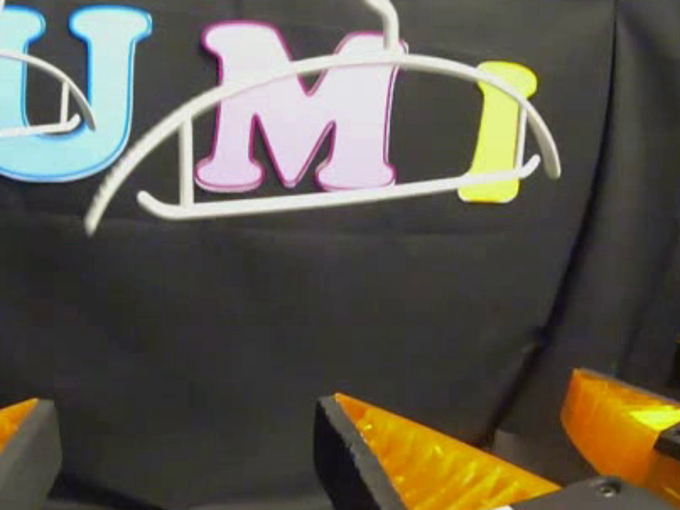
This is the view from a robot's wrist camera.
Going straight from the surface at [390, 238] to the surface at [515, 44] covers 50.8 centimeters.
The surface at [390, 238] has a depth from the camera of 98.3 centimeters.
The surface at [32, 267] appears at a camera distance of 78.7 centimeters.
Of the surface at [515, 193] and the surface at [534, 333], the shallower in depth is the surface at [515, 193].
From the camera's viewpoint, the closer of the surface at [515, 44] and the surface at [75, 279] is the surface at [75, 279].
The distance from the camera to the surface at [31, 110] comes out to 70.4 centimeters.
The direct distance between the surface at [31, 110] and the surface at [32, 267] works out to 29.9 centimeters.
